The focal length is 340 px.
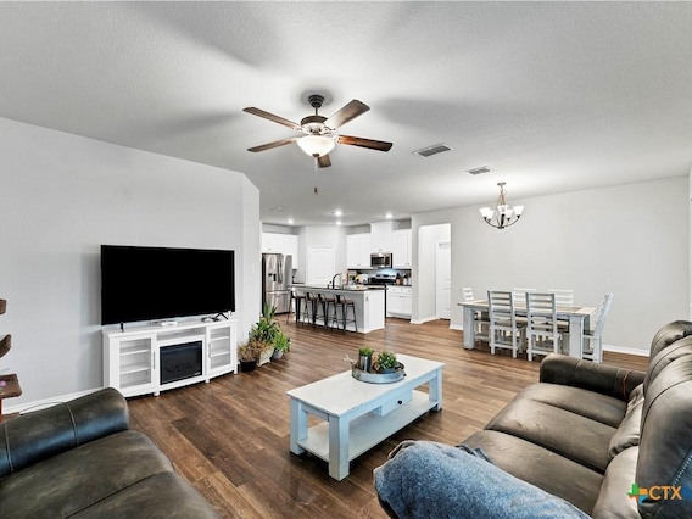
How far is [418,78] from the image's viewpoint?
7.56ft

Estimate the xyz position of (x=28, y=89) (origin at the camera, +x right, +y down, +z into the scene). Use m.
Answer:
(-2.35, -1.25, 2.45)

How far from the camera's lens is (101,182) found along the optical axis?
3501mm

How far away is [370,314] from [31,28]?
622 centimetres

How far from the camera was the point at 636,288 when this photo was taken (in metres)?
5.16

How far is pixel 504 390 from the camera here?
12.1ft

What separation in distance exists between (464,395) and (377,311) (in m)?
3.80

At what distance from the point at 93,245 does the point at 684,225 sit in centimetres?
753

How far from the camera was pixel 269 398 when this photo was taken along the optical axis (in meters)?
3.45

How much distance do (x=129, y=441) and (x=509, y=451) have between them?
185cm

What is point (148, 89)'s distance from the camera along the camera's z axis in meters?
2.42

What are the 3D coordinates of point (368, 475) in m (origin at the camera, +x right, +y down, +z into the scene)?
(0.15, 1.41, 2.20)

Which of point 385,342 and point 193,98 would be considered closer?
point 193,98

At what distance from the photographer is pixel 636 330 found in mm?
5176

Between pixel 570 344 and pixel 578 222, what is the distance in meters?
2.23

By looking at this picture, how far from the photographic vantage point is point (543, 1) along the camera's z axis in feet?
5.44

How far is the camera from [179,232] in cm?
405

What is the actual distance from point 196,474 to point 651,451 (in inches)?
93.7

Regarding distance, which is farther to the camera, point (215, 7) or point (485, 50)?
point (485, 50)

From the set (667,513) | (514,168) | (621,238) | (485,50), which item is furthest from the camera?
(621,238)

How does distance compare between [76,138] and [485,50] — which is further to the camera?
[76,138]

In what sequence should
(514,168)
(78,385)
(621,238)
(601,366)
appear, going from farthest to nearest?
(621,238), (514,168), (78,385), (601,366)

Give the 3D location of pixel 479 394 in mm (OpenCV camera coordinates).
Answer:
(1411, 1428, 3578)
